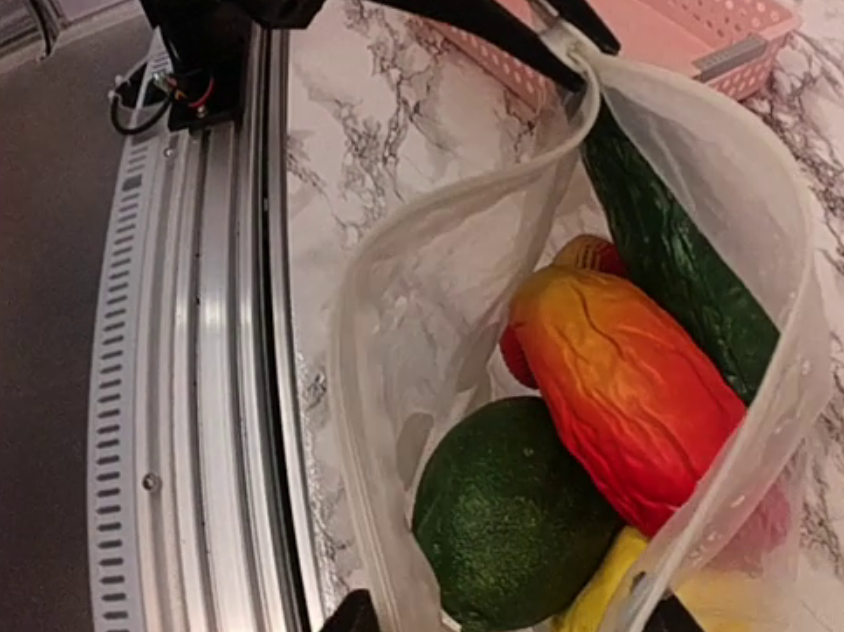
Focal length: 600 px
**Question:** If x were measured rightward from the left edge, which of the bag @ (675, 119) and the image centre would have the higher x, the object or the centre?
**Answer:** the object

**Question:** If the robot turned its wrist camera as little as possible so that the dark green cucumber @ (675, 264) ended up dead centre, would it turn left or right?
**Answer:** right

